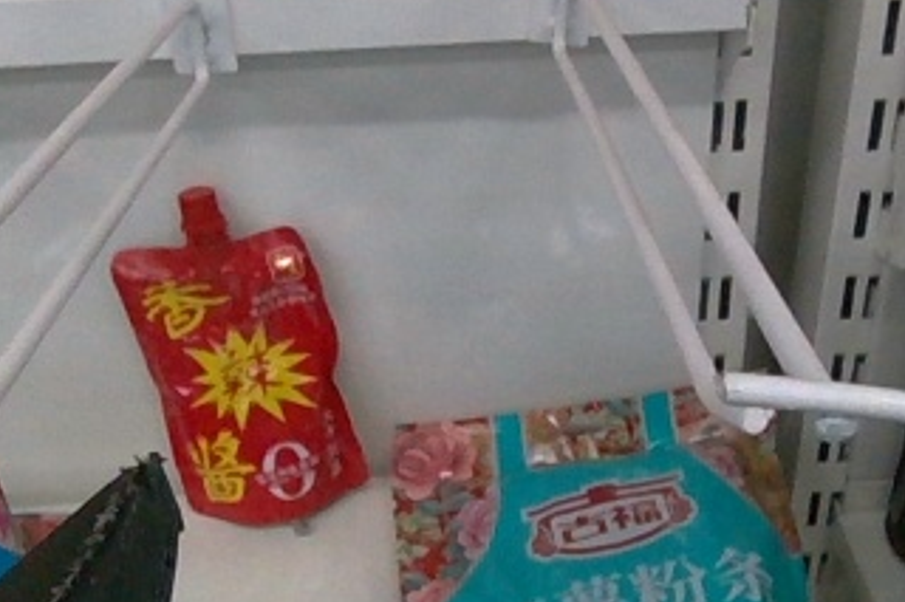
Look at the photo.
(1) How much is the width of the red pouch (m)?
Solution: roughly 0.086 m
